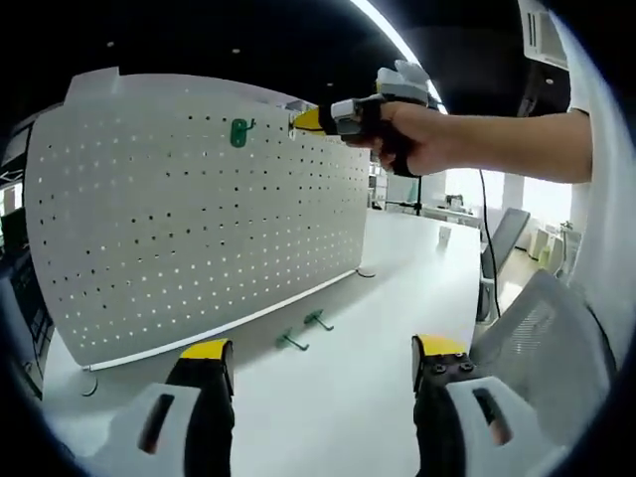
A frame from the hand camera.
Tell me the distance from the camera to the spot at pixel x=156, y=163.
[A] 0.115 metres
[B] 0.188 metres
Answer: [B] 0.188 metres
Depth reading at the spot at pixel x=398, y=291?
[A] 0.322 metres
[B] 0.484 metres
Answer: [B] 0.484 metres
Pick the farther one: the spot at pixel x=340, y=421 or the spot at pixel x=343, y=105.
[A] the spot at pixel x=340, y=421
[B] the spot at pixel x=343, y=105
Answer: [B] the spot at pixel x=343, y=105
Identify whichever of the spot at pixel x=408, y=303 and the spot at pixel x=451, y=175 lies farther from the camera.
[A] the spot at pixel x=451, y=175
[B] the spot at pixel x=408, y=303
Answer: [A] the spot at pixel x=451, y=175
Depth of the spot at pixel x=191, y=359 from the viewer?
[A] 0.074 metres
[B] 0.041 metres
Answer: [A] 0.074 metres
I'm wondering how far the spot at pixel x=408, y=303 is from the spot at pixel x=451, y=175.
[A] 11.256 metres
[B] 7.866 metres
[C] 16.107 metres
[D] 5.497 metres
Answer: [D] 5.497 metres
